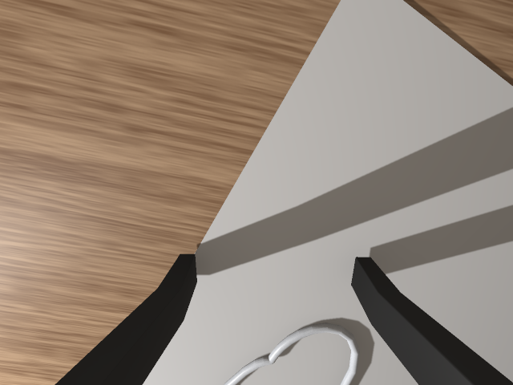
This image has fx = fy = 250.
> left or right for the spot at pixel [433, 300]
Right, no doubt.
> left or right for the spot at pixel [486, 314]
Right, no doubt.
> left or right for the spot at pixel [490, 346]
Right, no doubt.
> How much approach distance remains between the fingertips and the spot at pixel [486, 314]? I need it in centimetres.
About 0.6 centimetres along the axis.
